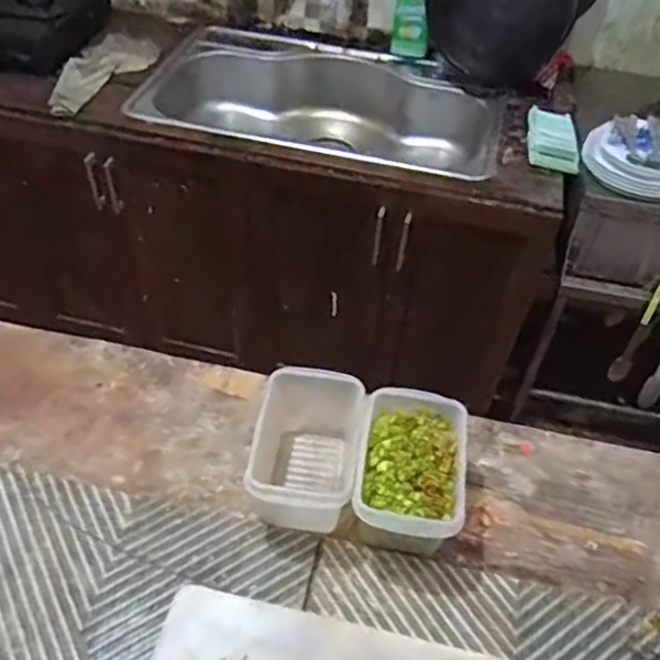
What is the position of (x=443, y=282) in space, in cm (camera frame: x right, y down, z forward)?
(25.9, -10.9, 147.7)

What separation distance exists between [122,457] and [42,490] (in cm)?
9.0

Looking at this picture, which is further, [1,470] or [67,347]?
[67,347]

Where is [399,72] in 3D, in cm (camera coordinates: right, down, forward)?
(18.3, -67.6, 170.3)

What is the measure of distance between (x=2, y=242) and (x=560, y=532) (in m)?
1.663

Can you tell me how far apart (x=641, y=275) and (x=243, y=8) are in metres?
1.244

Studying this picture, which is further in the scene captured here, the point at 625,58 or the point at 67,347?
the point at 625,58

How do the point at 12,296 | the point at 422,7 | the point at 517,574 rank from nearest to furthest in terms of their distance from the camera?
the point at 517,574 < the point at 422,7 < the point at 12,296

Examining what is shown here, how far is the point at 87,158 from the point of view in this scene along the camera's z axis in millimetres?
1475

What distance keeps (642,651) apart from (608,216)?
0.924m

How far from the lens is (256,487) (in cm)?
61.9

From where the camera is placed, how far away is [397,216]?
141.1 cm

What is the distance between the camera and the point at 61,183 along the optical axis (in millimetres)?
1635

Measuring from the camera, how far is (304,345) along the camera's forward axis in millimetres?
1683

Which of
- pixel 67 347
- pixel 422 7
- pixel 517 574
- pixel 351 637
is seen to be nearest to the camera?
pixel 351 637

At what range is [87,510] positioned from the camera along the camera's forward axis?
27.24 inches

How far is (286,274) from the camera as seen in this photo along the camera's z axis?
1618 millimetres

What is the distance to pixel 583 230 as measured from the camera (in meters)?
1.345

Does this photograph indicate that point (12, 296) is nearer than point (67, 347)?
No

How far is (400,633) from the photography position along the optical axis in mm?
614

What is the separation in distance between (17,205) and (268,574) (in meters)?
1.409

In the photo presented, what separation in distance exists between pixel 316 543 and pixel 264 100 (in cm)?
142.6

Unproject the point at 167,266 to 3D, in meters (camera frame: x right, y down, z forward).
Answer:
(-0.419, -0.163, 1.680)
